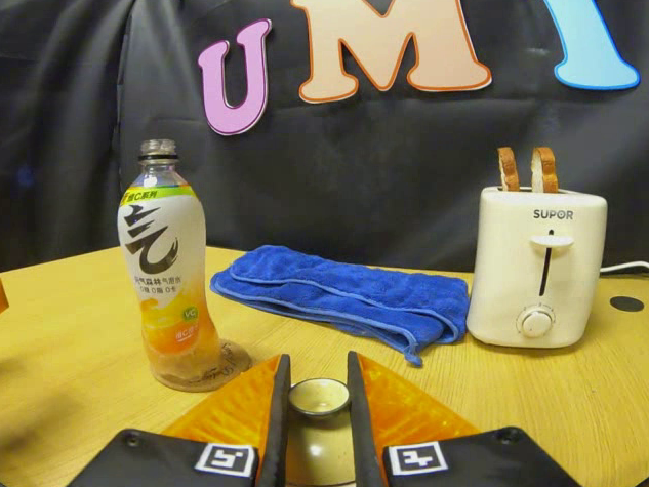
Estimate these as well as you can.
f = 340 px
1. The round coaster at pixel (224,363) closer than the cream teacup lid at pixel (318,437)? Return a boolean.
false
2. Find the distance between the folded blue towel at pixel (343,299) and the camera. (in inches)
~15.4 inches
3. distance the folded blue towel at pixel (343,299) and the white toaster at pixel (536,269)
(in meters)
~0.222 meters
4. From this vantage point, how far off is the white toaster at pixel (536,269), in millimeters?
~259 millimeters
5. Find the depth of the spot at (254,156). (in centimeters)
~78.7 centimeters
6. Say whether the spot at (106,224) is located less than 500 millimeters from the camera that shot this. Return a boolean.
false
